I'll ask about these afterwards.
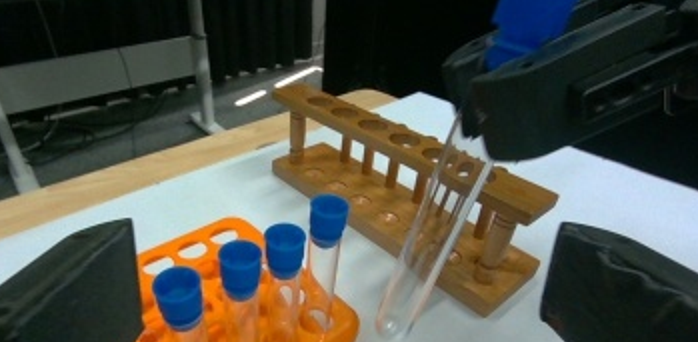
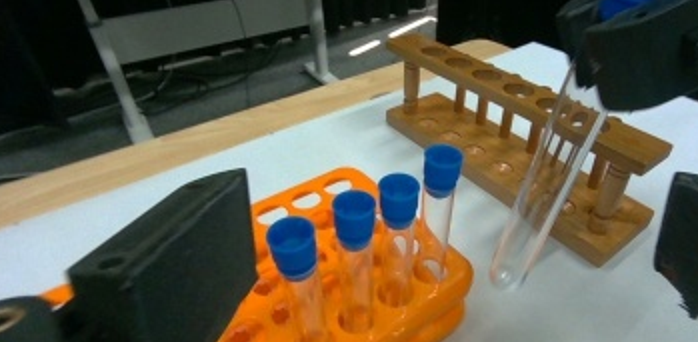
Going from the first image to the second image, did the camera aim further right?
No

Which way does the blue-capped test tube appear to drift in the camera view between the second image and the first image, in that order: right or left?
Left

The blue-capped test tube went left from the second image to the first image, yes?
Yes

